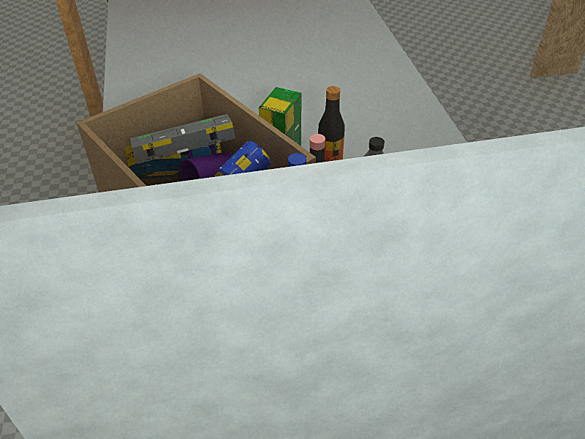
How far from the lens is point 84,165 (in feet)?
8.175

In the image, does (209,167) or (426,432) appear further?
(209,167)

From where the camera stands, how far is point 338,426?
0.853 meters

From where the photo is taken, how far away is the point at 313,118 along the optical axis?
5.197 ft

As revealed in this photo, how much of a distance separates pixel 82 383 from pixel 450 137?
1146 mm

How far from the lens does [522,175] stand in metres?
0.562

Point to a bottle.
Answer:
(333,126)

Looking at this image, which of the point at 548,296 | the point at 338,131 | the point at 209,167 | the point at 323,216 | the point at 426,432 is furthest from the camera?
the point at 338,131

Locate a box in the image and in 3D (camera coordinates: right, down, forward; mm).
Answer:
(182,138), at (-224, -165, 1195)

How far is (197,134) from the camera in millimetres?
1201

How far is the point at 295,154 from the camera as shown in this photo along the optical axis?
3.183 feet

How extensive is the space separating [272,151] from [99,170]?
0.367m

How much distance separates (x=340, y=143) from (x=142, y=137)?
43.5cm

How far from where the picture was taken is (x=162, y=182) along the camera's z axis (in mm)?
1394

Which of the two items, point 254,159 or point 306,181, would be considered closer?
point 306,181

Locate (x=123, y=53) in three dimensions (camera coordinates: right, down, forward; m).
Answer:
(-0.531, -0.524, 1.845)

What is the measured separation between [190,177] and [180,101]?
185mm

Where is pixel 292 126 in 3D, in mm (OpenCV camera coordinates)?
(-1, -218, 1378)

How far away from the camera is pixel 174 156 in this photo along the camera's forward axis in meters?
1.273
